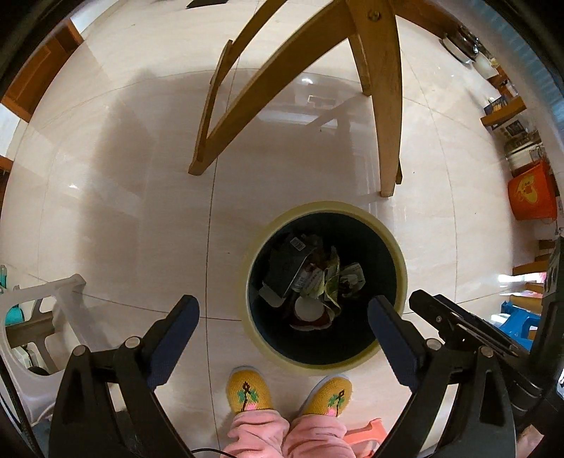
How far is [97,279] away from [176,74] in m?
0.720

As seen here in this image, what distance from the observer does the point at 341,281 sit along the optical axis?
375mm

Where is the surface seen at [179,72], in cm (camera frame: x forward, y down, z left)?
(53.4, -58.6, 35.8)

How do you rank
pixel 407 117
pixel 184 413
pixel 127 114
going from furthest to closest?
pixel 407 117 > pixel 127 114 > pixel 184 413

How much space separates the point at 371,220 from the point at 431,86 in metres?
0.971

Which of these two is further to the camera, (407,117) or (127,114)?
(407,117)

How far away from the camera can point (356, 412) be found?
479 millimetres

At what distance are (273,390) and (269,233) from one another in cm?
46.1

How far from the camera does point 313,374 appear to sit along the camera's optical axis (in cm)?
25.0

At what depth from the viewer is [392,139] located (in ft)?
0.849

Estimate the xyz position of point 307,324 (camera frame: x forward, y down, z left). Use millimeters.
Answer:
(397, 166, -51)

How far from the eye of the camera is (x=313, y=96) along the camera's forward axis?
55.8 centimetres

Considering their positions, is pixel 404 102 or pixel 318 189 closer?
pixel 318 189

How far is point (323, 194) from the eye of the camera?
0.529 m

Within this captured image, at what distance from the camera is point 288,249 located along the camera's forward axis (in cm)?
37.7

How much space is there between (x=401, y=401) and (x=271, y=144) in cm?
90.9

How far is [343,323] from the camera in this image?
0.375 meters
